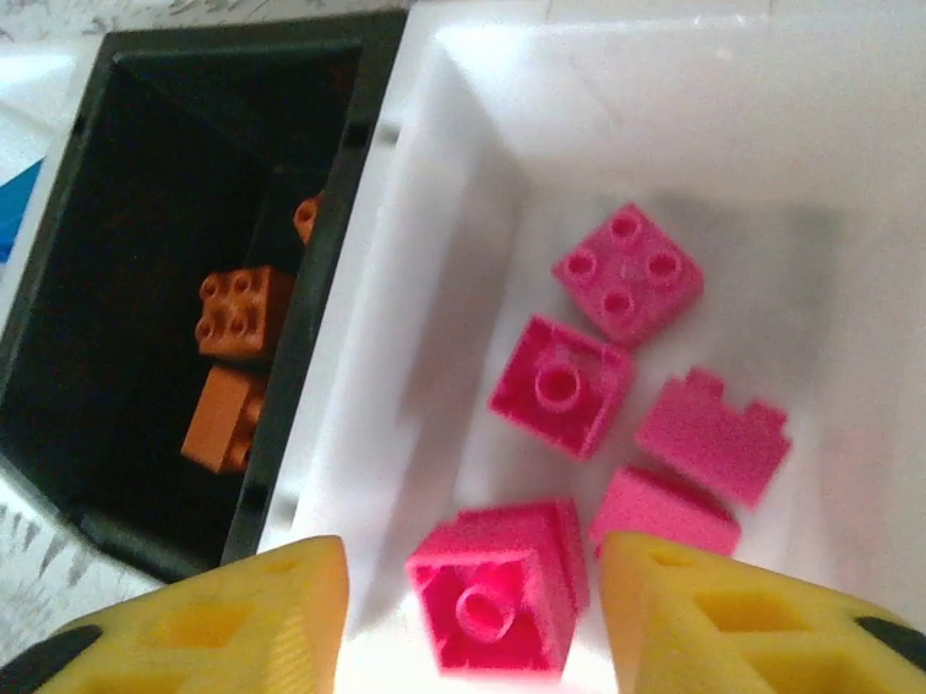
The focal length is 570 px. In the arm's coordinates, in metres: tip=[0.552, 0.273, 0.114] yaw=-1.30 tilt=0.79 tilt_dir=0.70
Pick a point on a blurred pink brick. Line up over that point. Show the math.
Blurred pink brick: pixel (498, 586)
Spot straight below the gripper: (541, 543)
Gap right in the picture ≈ -0.010 m
Gap up in the picture ≈ -0.009 m
Picture right, in the arm's axes = (cos(yaw), sin(yaw)) = (cos(-1.30), sin(-1.30)) = (0.267, -0.964)
Picture up, in the arm's axes = (-sin(yaw), cos(yaw)) = (0.964, 0.267)
Move = gap right × picture right + gap up × picture up = -0.010 × (0.267, -0.964) + (-0.009) × (0.964, 0.267) = (-0.011, 0.007) m
New position = tip + move = (0.552, 0.273) + (-0.011, 0.007) = (0.541, 0.280) m
Length of the move = √((-0.011)² + 0.007²) = 0.013 m
Lined up to begin with (within 0.02 m)? 0.013 < 0.02, so yes
